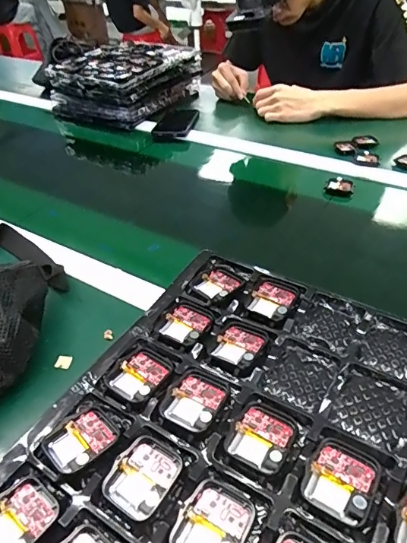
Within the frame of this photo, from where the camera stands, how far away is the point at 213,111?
1.140 m

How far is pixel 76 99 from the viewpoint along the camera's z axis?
1.003m

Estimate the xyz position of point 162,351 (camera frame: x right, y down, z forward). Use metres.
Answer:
(-0.031, 0.061, 0.325)

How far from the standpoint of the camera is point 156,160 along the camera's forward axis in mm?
1024

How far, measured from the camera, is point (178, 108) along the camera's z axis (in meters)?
1.034

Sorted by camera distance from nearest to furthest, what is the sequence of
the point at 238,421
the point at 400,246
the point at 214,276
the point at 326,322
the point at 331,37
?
the point at 238,421 → the point at 326,322 → the point at 214,276 → the point at 400,246 → the point at 331,37

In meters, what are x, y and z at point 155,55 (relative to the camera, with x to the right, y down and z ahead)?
(-0.116, -0.519, 1.028)

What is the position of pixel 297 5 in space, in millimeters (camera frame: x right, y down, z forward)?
(215, -608, 977)

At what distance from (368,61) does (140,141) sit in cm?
58.6

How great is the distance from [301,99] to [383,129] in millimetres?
195

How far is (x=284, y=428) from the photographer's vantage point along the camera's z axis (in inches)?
10.70

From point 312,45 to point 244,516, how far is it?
1232mm

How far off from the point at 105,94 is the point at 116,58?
0.152m

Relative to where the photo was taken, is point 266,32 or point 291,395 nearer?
point 291,395

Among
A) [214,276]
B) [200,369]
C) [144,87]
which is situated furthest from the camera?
[144,87]

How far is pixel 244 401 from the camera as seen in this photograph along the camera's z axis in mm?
285

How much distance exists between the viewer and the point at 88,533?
0.772ft

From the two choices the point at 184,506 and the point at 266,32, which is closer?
the point at 184,506

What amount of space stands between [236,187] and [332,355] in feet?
3.310

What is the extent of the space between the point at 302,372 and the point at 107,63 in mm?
942

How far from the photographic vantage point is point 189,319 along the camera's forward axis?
1.147ft

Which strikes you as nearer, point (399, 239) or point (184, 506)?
point (184, 506)

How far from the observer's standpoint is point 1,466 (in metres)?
0.259
